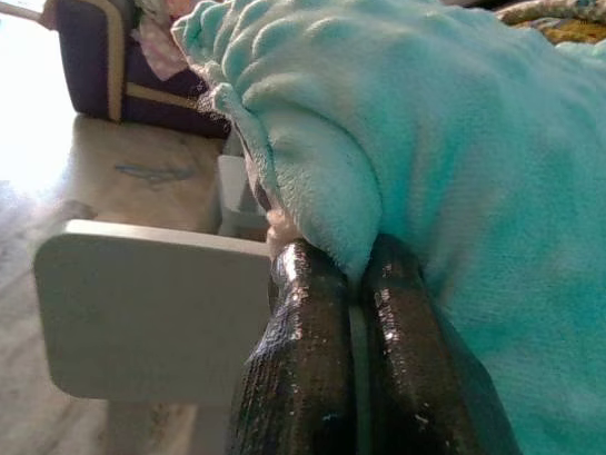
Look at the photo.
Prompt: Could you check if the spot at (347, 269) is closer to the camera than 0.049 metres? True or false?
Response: false

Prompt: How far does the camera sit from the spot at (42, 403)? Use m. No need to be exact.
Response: approx. 0.91 metres

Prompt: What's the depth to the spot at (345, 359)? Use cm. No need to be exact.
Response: approx. 6 centimetres

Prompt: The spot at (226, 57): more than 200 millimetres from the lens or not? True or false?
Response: false

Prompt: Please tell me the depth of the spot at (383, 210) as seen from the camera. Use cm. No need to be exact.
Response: approx. 10 centimetres

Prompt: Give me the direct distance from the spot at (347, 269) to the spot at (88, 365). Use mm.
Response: approx. 440 millimetres

